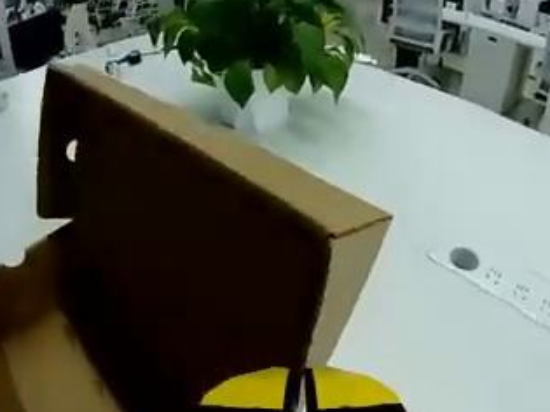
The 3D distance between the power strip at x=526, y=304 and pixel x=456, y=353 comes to 12.5 cm.
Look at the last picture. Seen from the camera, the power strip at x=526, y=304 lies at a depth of 34.9 cm.
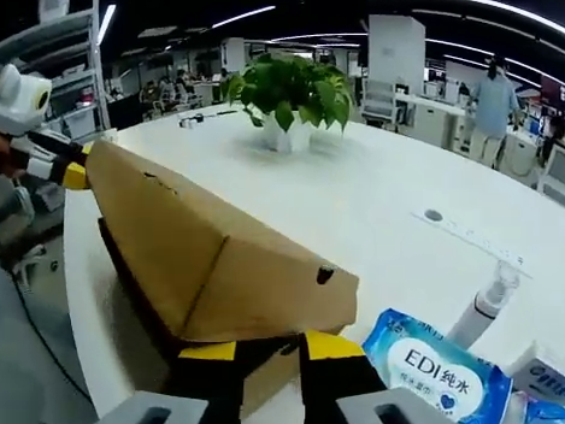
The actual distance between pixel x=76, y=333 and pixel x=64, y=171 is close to 20.3 cm.
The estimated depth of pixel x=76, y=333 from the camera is 21.6 cm.
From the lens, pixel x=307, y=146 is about 76.6 cm away.
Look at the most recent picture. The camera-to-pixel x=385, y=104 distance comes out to 283.3 cm.
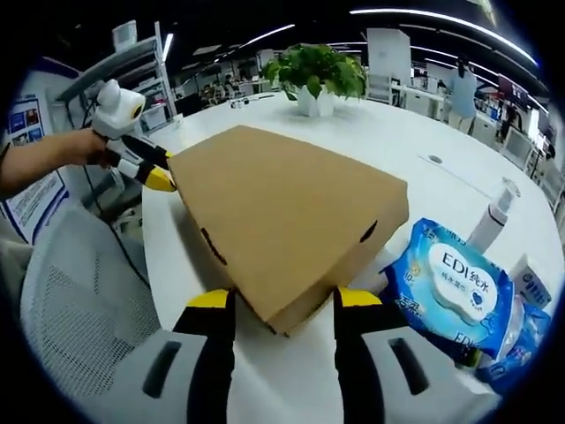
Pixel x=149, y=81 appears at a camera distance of 192.4 cm.
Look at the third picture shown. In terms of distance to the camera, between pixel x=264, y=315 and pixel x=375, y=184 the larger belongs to pixel x=375, y=184.
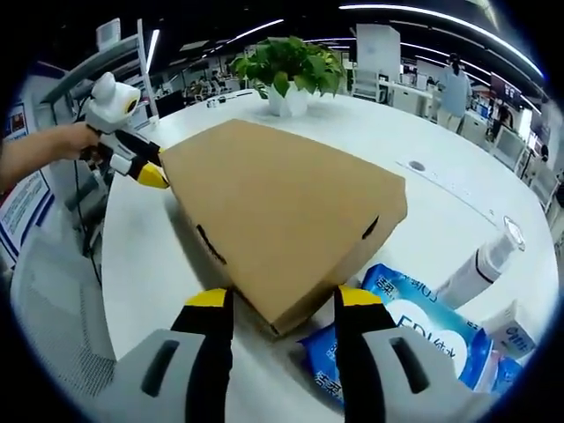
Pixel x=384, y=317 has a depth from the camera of 6.7 cm.
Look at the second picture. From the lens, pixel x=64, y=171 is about 20.1 cm away.
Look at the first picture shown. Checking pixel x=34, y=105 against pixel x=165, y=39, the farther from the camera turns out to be pixel x=34, y=105.
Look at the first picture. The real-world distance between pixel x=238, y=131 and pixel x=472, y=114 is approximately 56.1 cm.
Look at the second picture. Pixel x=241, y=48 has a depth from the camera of 565.2 cm.
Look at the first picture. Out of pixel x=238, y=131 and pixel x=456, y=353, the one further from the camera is pixel x=238, y=131.
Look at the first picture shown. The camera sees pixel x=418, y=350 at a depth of 32.0 cm.
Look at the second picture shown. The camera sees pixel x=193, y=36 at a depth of 507.5 cm.
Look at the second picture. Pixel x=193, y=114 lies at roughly 142.7 cm from the camera.
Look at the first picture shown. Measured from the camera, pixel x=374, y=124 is 71.3 cm away.
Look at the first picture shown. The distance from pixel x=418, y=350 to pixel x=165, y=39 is 61.2 cm.
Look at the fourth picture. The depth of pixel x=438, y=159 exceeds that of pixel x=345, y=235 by 23.0 cm.
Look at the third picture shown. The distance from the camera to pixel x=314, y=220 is 11.6 cm.
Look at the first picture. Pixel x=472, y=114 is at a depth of 78.4 cm.
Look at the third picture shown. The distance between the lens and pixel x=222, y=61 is 451.8 cm.
